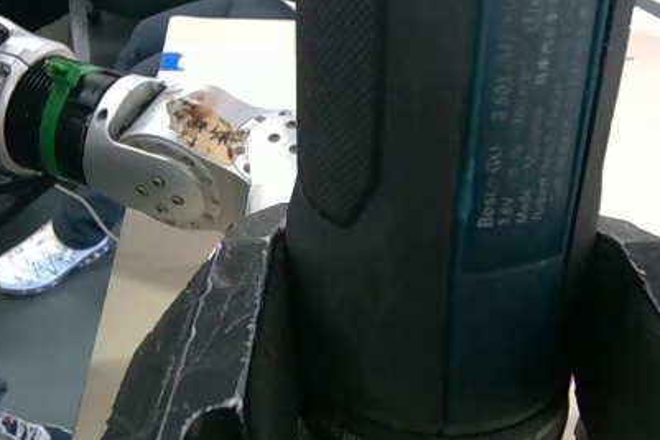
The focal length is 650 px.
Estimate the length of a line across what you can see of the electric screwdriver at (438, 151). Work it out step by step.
True span ≈ 3.2 cm
Opposite edges: (299, 149), (601, 155)
Span in the image = √((601 − 299)² + (155 − 149)²) = 302 px
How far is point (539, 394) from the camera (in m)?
0.076
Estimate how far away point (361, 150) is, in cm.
6.3
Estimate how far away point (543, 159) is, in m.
0.063
